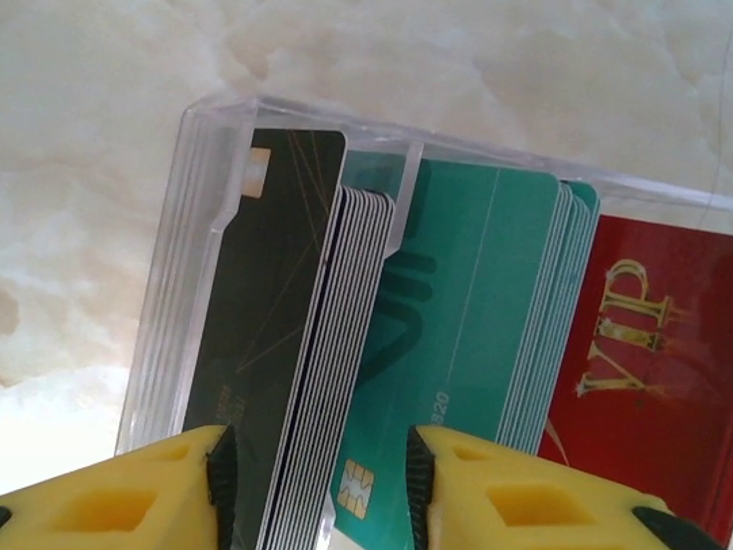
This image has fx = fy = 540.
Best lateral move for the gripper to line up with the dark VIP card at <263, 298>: left.
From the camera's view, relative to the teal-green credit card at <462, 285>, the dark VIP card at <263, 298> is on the left.
